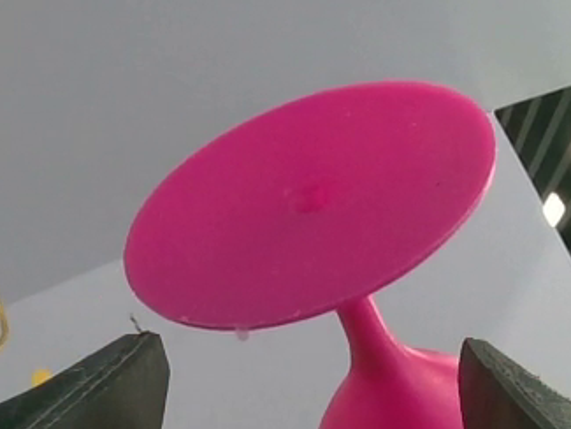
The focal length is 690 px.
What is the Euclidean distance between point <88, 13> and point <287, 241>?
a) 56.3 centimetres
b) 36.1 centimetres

a) 56.3 centimetres

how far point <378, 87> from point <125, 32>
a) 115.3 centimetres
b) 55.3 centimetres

b) 55.3 centimetres

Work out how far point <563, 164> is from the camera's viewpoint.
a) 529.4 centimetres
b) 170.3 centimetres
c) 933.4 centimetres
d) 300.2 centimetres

d) 300.2 centimetres

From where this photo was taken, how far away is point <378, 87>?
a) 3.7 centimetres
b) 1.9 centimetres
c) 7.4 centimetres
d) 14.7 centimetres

d) 14.7 centimetres

